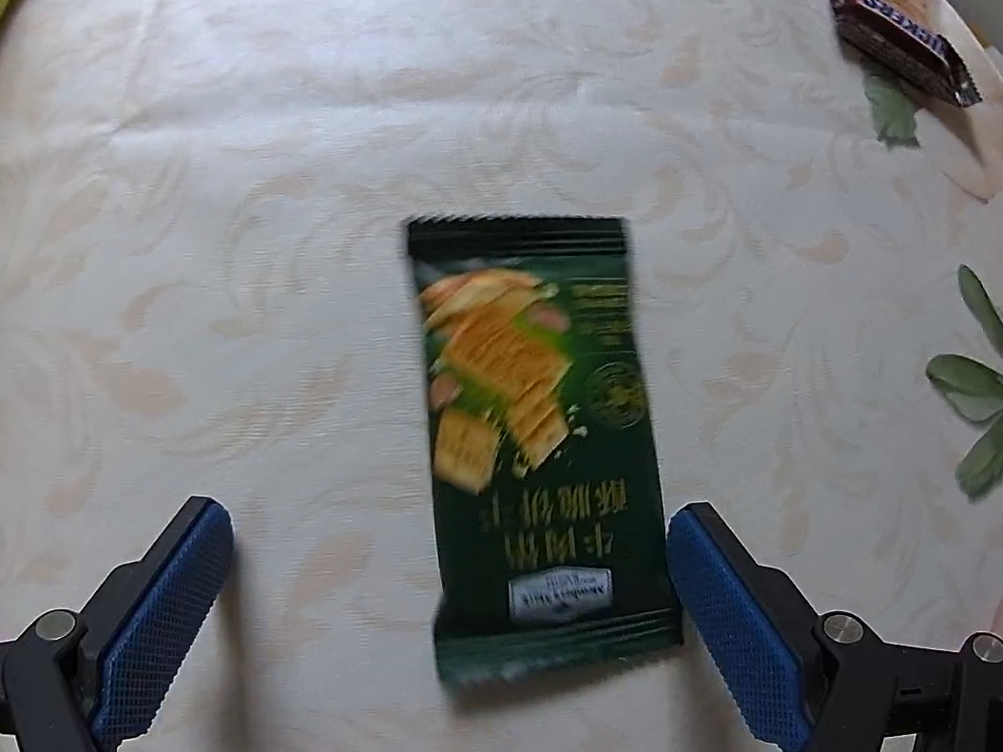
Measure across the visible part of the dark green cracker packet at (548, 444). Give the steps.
Physical size ≈ 5.0 cm
Endpoints: (430, 452), (652, 437)
Apparent size = √((652 − 430)² + (452 − 437)²) = 223 px
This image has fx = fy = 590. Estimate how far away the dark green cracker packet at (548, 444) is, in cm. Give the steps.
Depth = focal length × physical size ÷ apparent size = 590 × 5.0 ÷ 223 = 13.2 cm
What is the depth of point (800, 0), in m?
0.18
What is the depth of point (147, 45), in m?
0.17
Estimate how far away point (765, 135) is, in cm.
16.0
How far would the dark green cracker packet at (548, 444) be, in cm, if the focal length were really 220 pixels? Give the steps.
Depth = focal length × physical size ÷ apparent size = 220 × 5.0 ÷ 223 = 4.9 cm
